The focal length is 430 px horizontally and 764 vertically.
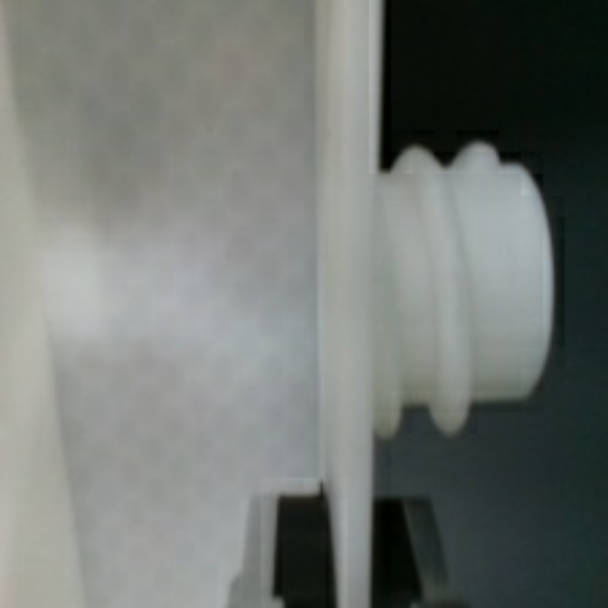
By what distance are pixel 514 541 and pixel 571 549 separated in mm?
17

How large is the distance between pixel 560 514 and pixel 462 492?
0.028 meters

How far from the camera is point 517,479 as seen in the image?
114 millimetres

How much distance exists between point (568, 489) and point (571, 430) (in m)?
0.010

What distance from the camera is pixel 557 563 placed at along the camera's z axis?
0.120 meters

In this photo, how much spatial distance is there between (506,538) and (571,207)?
0.052 meters

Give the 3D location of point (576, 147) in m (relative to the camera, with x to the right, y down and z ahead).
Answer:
(0.062, -0.020, 0.099)

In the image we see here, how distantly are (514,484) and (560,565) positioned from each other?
22 mm

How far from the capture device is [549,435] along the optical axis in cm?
11.2

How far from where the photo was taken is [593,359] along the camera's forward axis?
0.108 metres

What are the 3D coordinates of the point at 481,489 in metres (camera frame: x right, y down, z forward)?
(0.046, 0.028, 0.114)

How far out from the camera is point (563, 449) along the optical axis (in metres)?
0.113

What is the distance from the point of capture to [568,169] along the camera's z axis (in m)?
0.100

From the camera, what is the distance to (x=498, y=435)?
112mm

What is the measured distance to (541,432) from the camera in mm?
112

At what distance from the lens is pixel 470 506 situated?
0.115 meters

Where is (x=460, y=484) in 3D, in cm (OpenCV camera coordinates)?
(4.0, 2.8, 11.4)
